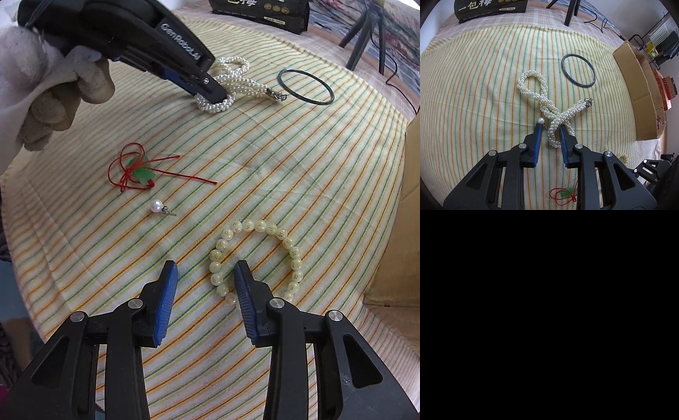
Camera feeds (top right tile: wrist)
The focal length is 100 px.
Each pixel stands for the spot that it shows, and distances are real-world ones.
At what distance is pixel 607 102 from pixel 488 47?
0.232 metres

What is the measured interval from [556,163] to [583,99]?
0.096 meters

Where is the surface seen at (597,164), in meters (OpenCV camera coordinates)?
(0.039, 0.051, 0.063)

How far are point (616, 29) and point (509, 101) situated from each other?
80.6cm

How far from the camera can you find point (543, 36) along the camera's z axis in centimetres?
16.8

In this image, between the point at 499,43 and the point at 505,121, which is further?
the point at 499,43

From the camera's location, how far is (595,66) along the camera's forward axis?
0.585ft

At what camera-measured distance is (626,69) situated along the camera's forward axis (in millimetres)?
184

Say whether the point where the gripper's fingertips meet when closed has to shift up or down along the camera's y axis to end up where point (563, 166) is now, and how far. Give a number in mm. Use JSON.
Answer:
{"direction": "down", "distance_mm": 50}

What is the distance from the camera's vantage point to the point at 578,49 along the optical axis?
180 millimetres

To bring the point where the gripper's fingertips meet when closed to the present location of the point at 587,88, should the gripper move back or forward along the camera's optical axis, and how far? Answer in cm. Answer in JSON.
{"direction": "forward", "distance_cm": 2.3}

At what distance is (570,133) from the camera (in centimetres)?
12.0

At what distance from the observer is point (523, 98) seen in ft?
0.402

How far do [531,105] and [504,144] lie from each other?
5.9 centimetres

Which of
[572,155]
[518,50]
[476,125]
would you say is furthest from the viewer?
[518,50]

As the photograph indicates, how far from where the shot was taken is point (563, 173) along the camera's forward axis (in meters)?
0.106

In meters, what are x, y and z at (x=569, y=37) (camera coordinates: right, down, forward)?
(0.044, -0.147, 0.190)

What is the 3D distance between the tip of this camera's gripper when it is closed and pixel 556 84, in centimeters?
6.2

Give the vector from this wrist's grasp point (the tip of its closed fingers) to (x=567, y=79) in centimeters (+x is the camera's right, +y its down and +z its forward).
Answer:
(2.7, -7.0, 1.8)

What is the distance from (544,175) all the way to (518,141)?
0.055 meters

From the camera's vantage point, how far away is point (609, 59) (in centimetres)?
20.6

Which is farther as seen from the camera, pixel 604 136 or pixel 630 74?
pixel 630 74

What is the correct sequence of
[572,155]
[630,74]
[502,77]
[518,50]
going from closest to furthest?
[572,155], [502,77], [518,50], [630,74]

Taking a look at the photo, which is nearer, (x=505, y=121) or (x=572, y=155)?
(x=572, y=155)

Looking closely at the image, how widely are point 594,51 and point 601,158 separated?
0.219m

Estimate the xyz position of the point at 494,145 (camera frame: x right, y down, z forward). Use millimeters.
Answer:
(-65, 51, 96)

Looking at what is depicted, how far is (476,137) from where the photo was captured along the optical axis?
0.297 feet
